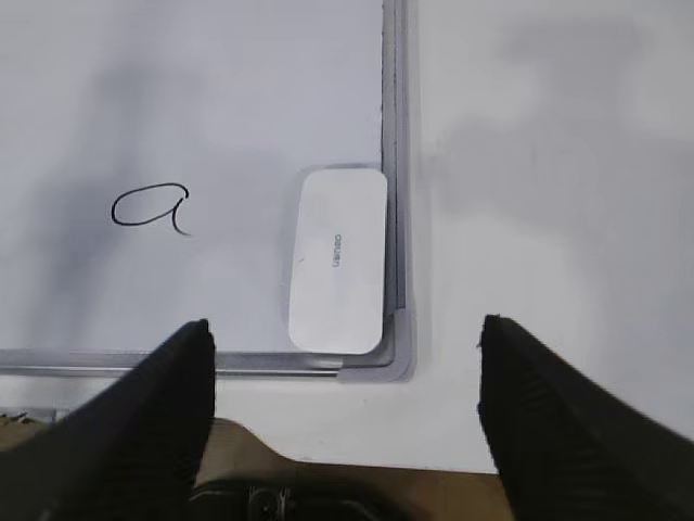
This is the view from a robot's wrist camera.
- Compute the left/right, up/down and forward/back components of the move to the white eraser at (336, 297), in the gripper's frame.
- 0.2cm left, then 10.2cm down, then 19.7cm forward
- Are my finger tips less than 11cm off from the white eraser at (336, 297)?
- No
